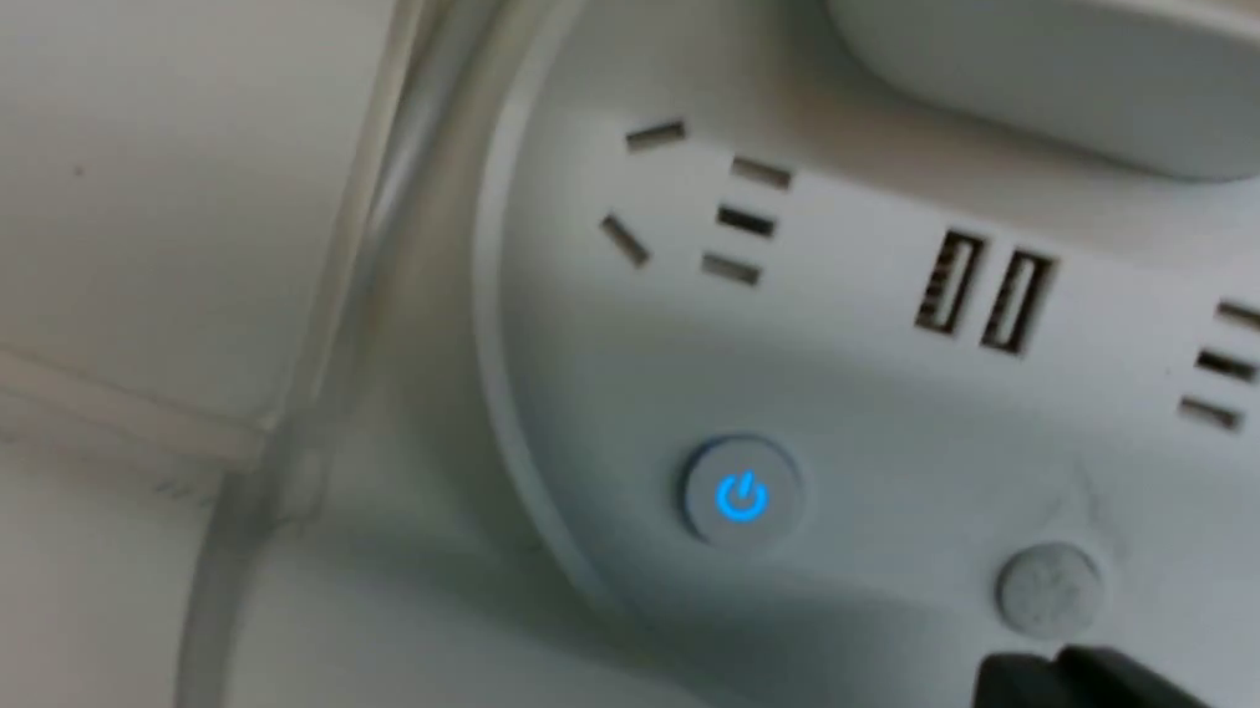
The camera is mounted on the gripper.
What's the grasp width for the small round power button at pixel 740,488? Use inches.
0.6in

